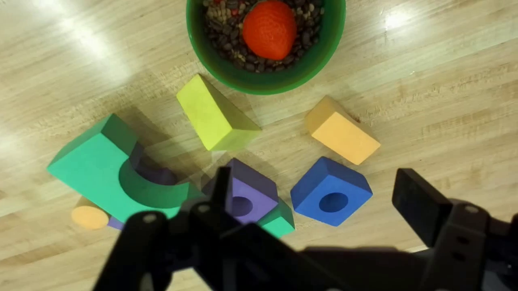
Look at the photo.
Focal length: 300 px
(1) distance camera the green bowl
(in inches) Tell me briefly.
Solution: I'd say 10.5 inches.
(2) distance camera the purple block at pixel [259, 198]
(in inches) Tell me briefly.
Solution: I'd say 14.7 inches.
(3) distance camera the blue block at pixel [334, 202]
(in inches) Tell me briefly.
Solution: I'd say 15.5 inches.
(4) distance camera the yellow-green wedge
(in inches) Tell me briefly.
Solution: I'd say 12.0 inches.
(5) distance camera the orange block at pixel [344, 136]
(in inches) Tell me briefly.
Solution: I'd say 12.5 inches.
(6) Quick check: the blue block at pixel [334, 202] wider than 1.7 inches? Write 1 for yes and 0 for no.
Solution: 1
